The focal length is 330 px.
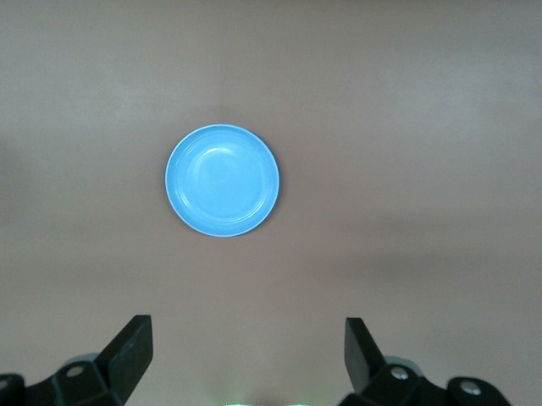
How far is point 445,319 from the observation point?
2.159 ft

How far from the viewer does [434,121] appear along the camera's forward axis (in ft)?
1.924

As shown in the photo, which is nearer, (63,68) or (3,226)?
(63,68)

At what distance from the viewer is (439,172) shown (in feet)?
1.980

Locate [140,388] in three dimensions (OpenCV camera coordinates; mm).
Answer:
(-276, 384, 675)

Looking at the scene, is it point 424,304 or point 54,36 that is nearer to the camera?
point 54,36

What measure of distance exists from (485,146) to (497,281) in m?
0.269

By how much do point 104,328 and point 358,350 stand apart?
0.671m

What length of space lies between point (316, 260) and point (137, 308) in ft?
1.191

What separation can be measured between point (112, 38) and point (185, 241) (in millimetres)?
375

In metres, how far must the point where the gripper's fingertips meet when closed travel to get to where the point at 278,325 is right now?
0.523

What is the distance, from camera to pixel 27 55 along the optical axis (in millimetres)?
555

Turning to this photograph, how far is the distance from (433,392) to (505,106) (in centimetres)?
65.0

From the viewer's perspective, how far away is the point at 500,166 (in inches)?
23.75

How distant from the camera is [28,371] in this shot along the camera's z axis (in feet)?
2.169

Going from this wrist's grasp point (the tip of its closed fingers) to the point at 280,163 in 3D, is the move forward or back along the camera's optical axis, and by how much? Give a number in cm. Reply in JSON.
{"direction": "forward", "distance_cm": 43.1}

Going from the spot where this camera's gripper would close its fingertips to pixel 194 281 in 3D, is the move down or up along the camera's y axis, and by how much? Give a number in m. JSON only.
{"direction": "down", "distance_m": 0.089}

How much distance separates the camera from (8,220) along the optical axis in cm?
60.6

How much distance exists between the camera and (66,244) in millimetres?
616

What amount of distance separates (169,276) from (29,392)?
1.800 ft

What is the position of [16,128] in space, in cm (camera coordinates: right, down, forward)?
(-45.6, -13.4, 57.7)

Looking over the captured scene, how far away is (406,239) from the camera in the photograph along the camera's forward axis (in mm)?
626

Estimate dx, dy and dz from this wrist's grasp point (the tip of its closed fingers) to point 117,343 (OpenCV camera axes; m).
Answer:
(-0.048, -0.007, -0.042)

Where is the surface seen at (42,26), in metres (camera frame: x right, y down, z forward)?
(-0.388, -0.300, 0.547)

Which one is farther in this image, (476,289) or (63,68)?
(476,289)
